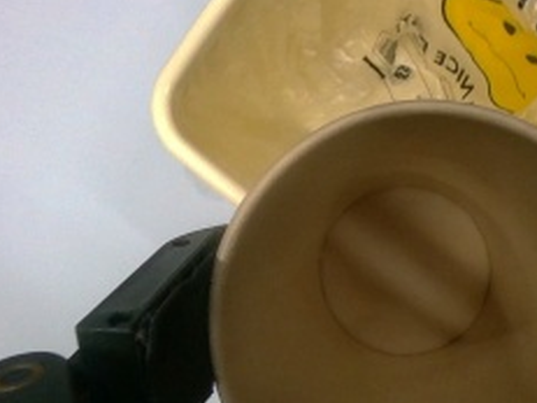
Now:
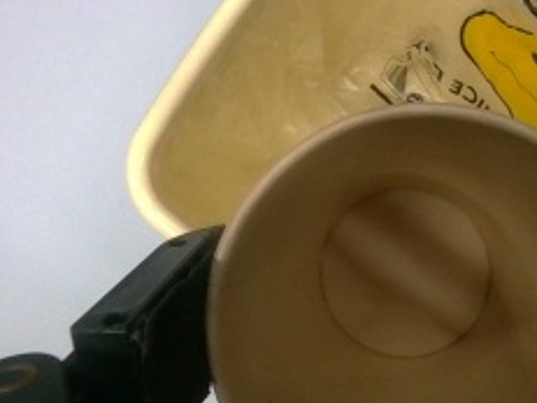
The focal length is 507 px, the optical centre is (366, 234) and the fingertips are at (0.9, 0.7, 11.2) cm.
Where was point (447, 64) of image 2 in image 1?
[431, 35]
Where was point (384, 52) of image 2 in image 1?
[376, 26]
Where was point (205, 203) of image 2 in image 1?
[216, 146]
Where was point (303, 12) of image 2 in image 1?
out of view
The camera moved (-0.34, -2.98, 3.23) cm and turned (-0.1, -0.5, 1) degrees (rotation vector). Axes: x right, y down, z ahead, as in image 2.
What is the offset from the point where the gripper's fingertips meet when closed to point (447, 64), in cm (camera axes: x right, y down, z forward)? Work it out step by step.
Match in image 1: (431, 35)
Lens distortion: small
Corrected for the turn = (431, 35) rotated by (0.1, 0.5, -1) degrees = (432, 33)
Shift in y = 33 − 64 = -31 px
Pixels from centre = 33 − 234 = -201 px
Depth = (focal length × move down − pixels from centre × move ahead) ÷ shift = (507 × (-2.98) − (-201) × 3.23) ÷ (-31) = (-1510.86 − (-649.23)) ÷ (-31) = -861.63 ÷ (-31) = 27.8 cm
Right of the camera = (x − centre x) × depth ÷ focal length = (447 − 366) × 27.8 ÷ 507 = 4.4 cm
Down from the camera = (y − centre y) × depth ÷ focal length = (64 − 234) × 27.8 ÷ 507 = -9.3 cm
From the fingertips = (right, down, depth) − fingertips = (4.4, -9.3, 27.8) − (0.9, 0.7, 11.2) = (3.5, -10.0, 16.6) cm
Is that point where the fingertips would close? no
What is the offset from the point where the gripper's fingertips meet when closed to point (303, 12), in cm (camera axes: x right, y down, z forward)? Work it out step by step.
Match in image 1: out of view, so can't triangulate
Depth ≈ 22.5 cm
Right of the camera = (x − centre x) × depth ÷ focal length = (303 − 366) × 22.5 ÷ 507 = -2.8 cm
Down from the camera = (y − centre y) × depth ÷ focal length = (12 − 234) × 22.5 ÷ 507 = -9.9 cm
From the fingertips = (right, down, depth) − fingertips = (-2.8, -9.9, 22.5) − (0.9, 0.7, 11.2) = (-3.7, -10.6, 11.3) cm
Is that point where the fingertips would close? no
